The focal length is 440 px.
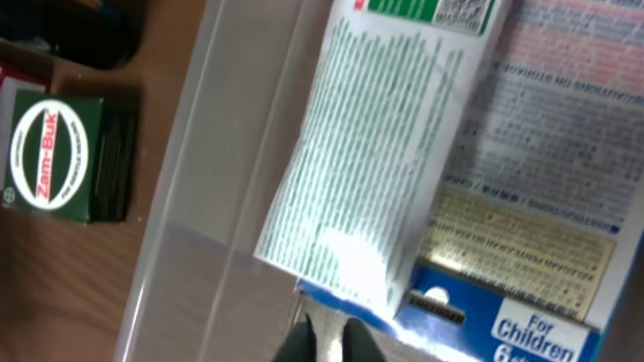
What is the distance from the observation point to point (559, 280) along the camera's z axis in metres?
0.133

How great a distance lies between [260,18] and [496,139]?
0.413 ft

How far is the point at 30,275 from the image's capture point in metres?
0.260

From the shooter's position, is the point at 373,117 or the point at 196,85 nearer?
the point at 373,117

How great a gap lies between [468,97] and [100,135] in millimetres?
176

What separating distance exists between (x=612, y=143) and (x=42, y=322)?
29.8 cm

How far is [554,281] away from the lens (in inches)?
5.25

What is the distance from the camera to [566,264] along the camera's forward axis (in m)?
0.132

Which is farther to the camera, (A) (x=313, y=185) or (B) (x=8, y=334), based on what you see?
(B) (x=8, y=334)

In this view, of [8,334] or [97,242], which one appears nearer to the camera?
[97,242]

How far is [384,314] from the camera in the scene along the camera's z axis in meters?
0.124

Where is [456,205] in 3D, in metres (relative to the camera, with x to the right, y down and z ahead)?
(0.045, 0.008, 0.145)

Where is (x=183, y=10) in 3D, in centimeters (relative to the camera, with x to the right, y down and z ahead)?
(-7.0, -8.6, 22.4)

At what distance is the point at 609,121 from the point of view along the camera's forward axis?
12.9 cm

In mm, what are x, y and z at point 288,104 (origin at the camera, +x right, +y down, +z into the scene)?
(-15, -35, 202)

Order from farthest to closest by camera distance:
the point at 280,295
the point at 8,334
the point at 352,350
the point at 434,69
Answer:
the point at 8,334 > the point at 280,295 > the point at 434,69 > the point at 352,350

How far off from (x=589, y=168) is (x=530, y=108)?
2.5 centimetres

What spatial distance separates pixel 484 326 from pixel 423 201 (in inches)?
1.91

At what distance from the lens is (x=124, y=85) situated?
236 mm

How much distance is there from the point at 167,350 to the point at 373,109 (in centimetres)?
17.3

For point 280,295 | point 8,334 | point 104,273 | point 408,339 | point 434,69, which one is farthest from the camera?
point 8,334

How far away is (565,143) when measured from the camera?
13.3 cm

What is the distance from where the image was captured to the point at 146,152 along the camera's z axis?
231mm
